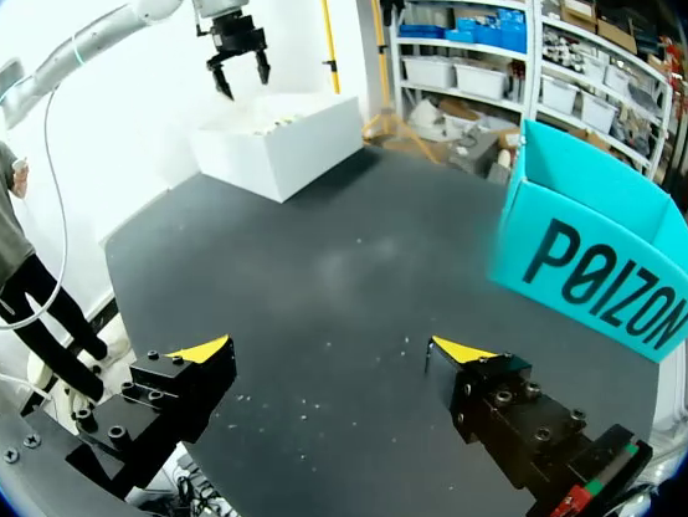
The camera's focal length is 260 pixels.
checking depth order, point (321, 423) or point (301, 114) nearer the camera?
Point (321, 423) is closer.
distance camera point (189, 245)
Its depth is about 44.2 cm.
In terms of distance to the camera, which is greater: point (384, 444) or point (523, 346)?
The more distant is point (523, 346).
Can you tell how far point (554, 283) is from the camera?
Looks like 24.9 cm.
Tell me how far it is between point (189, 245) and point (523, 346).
The distance is about 56.3 cm.
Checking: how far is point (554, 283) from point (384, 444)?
My estimate is 26.9 cm.
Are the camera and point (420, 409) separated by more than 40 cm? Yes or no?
no
